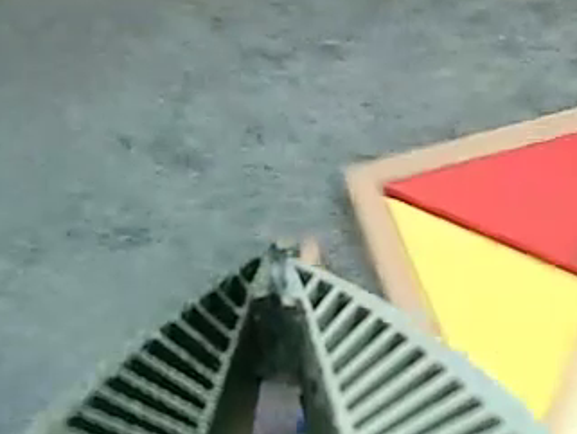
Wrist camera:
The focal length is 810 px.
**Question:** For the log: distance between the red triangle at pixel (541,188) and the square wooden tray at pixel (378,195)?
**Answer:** 5.3 centimetres

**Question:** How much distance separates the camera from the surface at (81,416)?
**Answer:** 9.3 centimetres

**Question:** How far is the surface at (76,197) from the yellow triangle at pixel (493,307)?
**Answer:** 14.8 centimetres

